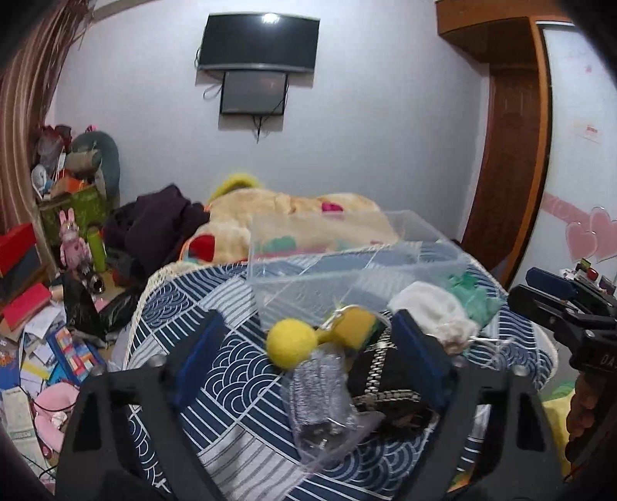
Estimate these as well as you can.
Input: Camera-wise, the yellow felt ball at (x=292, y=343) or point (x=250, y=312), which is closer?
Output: The yellow felt ball at (x=292, y=343).
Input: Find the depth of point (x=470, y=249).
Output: 203cm.
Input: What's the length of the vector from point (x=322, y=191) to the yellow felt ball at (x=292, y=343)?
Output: 155cm.
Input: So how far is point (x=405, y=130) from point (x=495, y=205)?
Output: 112cm.
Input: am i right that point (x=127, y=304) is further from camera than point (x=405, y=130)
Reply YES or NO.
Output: NO.
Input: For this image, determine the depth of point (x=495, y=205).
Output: 167cm.
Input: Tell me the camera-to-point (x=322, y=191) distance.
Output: 165cm.
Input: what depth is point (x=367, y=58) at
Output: 123cm.
